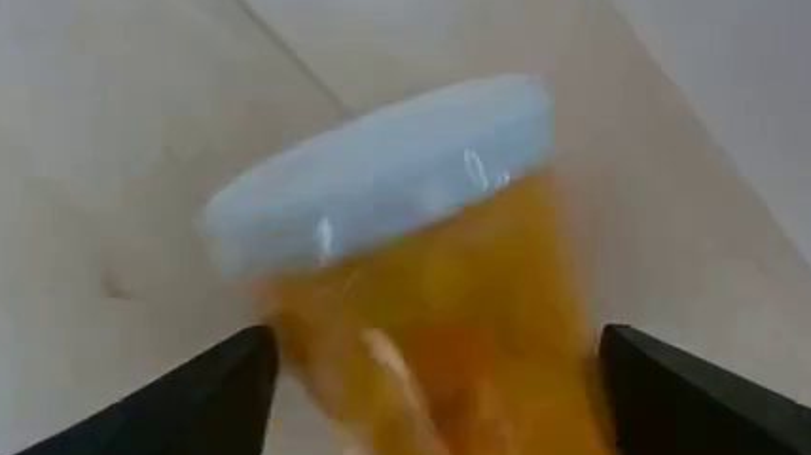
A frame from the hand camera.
Say the move that gets the fingers lined up with the white cap. Tell me briefly. Answer: Slide 0.4 inches left and 1.3 inches up.
